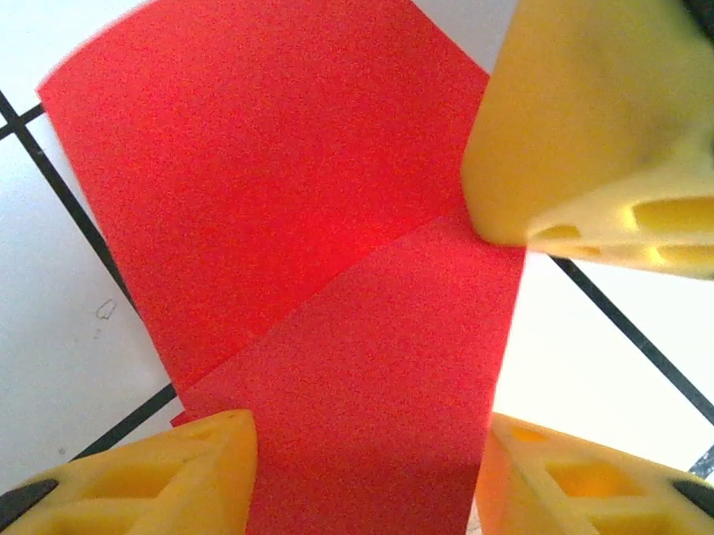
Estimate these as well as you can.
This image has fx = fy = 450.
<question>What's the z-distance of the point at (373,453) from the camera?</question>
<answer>Around 10.2 cm.</answer>
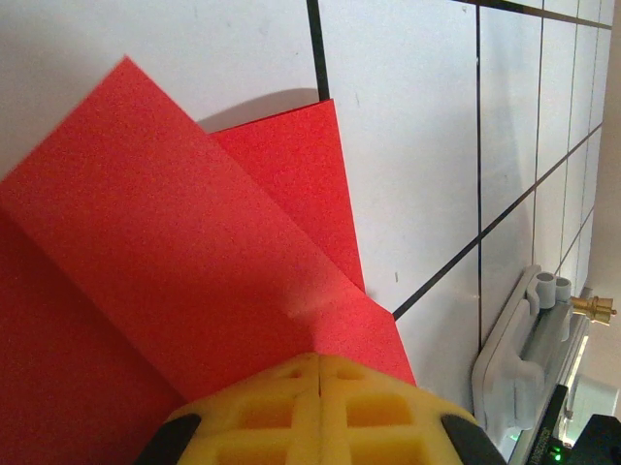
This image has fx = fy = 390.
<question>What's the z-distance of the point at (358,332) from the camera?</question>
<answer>Around 10.4 cm.</answer>
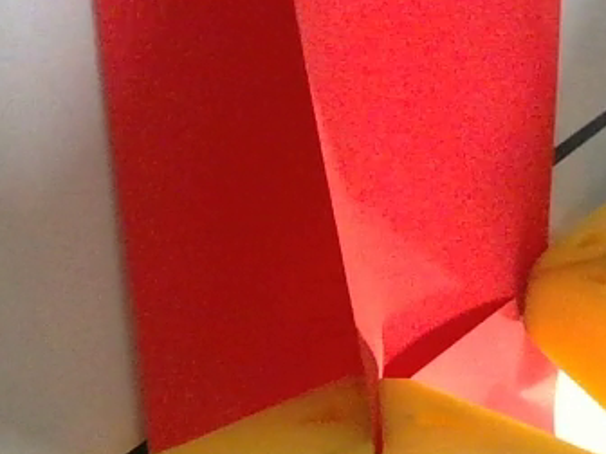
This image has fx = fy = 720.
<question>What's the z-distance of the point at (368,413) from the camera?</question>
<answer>Around 8.1 cm.</answer>
